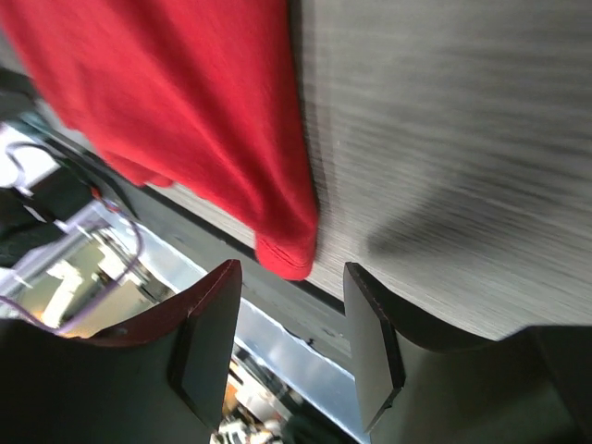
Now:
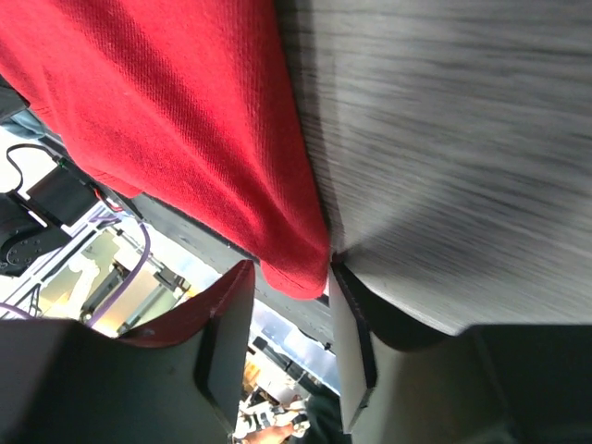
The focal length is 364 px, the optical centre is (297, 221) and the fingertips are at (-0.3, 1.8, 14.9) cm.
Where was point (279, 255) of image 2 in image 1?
[274, 229]
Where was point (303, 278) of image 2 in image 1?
[294, 253]
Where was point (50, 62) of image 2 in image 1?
[87, 58]
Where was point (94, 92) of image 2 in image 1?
[125, 85]
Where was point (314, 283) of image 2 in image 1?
[303, 259]
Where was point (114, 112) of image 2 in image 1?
[140, 101]
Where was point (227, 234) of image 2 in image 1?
[229, 211]
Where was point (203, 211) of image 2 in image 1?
[210, 189]
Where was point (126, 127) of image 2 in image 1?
[149, 114]
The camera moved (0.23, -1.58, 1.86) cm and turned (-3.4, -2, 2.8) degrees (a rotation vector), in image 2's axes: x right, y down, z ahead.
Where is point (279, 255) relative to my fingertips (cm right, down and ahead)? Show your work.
Match in image 1: (274, 229)
Lens distortion: small
With the camera's turn undone = (274, 229) rotated by (3.4, 2, -2.8) degrees = (287, 208)
Shift in y = 208 - 255 = -47 px
Pixels from centre = 208 - 221 = -13 px
Depth = (focal length * move down - pixels from centre * move ahead) / shift = (364 * (-1.58) - (-13) * 1.86) / (-47) = (-575.12 - (-24.18)) / (-47) = -550.94 / (-47) = 11.7 cm
Right of the camera = (x - centre x) * depth / focal length = (279 - 297) * 11.7 / 364 = -0.6 cm
Down from the camera = (y - centre y) * depth / focal length = (255 - 221) * 11.7 / 364 = 1.1 cm
From the fingertips = (right, down, depth) - fingertips = (-0.6, 1.1, 11.7) - (-0.3, 1.8, 14.9) = (-0.3, -0.7, -3.2) cm
Between the fingers? no
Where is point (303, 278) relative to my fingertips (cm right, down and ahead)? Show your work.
Match in image 1: (294, 253)
Lens distortion: small
With the camera's turn undone = (294, 253) rotated by (3.4, 2, -2.8) degrees = (308, 231)
Shift in y = 231 - 278 = -47 px
Pixels from centre = 231 - 221 = 10 px
Depth = (focal length * move down - pixels from centre * move ahead) / shift = (364 * (-1.58) - 10 * 1.86) / (-47) = (-575.12 - 18.6) / (-47) = -593.72 / (-47) = 12.6 cm
Right of the camera = (x - centre x) * depth / focal length = (303 - 297) * 12.6 / 364 = 0.2 cm
Down from the camera = (y - centre y) * depth / focal length = (278 - 221) * 12.6 / 364 = 2.0 cm
From the fingertips = (right, down, depth) - fingertips = (0.2, 2.0, 12.6) - (-0.3, 1.8, 14.9) = (0.5, 0.2, -2.3) cm
Between the fingers? maybe
